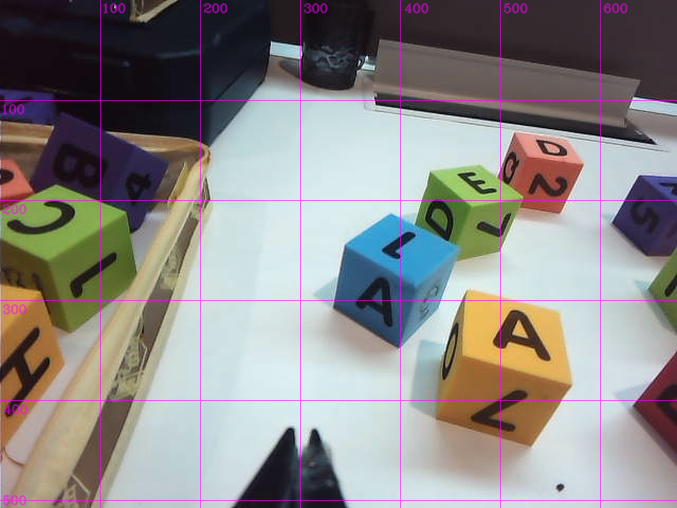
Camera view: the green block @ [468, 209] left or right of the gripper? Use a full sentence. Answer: The lateral correction needed for the green block @ [468, 209] is to the right.
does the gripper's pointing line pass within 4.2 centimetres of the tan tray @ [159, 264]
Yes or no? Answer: No.
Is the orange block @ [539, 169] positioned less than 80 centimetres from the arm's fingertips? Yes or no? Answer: Yes.
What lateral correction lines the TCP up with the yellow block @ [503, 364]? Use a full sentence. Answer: The left/right displacement of the yellow block @ [503, 364] relative to the tool tip is 7.9 centimetres to the right.
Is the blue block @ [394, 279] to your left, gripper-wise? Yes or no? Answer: No.
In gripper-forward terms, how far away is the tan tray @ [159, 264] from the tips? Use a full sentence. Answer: Along where the gripper points, the separation between its tips and the tan tray @ [159, 264] is 14.5 centimetres.
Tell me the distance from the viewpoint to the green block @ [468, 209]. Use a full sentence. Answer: The photo places the green block @ [468, 209] at a depth of 33.3 centimetres.
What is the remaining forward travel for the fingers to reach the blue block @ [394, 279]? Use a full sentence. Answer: In the gripper's forward direction, the gap from the tips to the blue block @ [394, 279] measures 15.9 centimetres.
